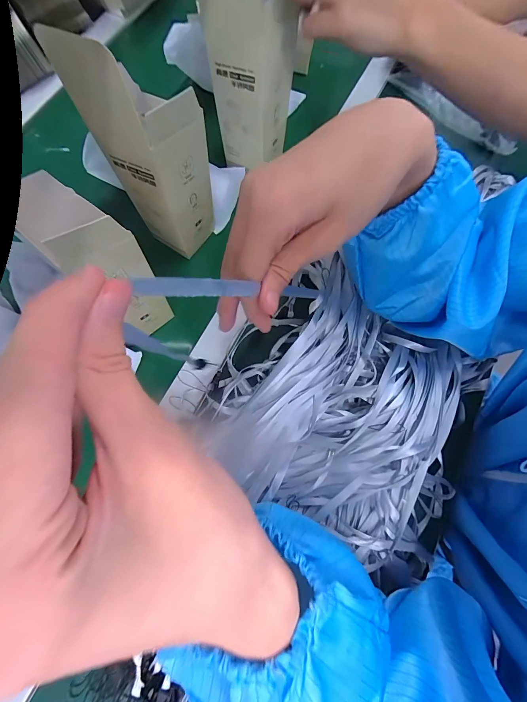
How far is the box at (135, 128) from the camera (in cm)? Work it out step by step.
Edge pixels: (50, 27), (188, 259)
Real size ≈ 27.3 cm
Size in pixels = √((188 − 50)² + (259 − 27)²) = 270 px
Focal length ≈ 320 px
Depth = focal length × real size / size in pixels = 320 × 27.3 / 270 = 32.4 cm
